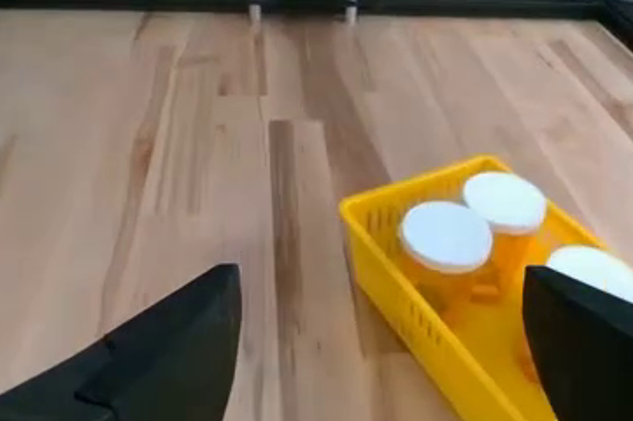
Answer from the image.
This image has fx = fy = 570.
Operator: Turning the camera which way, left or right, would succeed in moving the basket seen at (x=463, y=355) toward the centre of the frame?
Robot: right
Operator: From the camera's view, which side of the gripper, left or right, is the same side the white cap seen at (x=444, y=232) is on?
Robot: right
